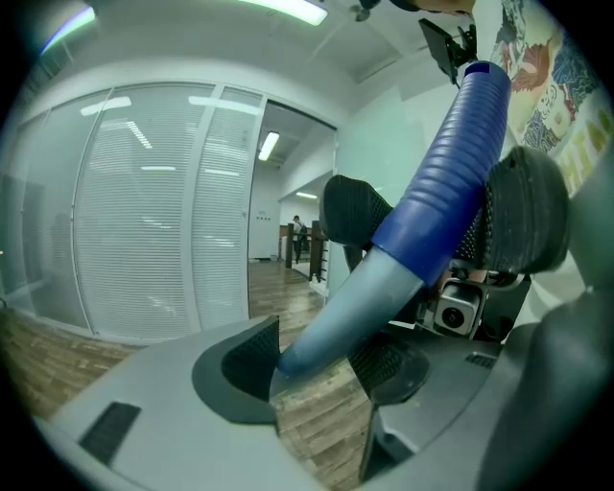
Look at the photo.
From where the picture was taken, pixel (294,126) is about 296.8 centimetres away.
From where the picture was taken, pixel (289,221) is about 544.5 centimetres away.
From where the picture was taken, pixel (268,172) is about 486.1 centimetres away.
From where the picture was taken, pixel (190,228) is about 96.5 centimetres away.
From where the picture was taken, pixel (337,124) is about 150.9 centimetres away.
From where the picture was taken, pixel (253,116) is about 107.8 centimetres away.
